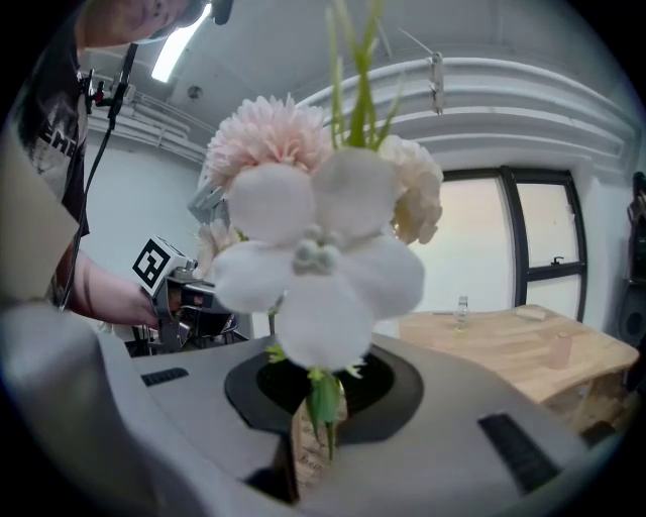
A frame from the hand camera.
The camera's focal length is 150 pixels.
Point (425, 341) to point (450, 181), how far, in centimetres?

Somewhere around 129.5 centimetres.

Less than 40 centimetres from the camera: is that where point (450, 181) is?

No

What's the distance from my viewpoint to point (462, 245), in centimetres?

About 97.3 centimetres.

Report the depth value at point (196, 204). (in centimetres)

Roughly 189.8 centimetres from the viewpoint.

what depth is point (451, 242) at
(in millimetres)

Point (451, 242) sits about 1023 millimetres away.

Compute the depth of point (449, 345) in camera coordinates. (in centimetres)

Around 43.2 centimetres.

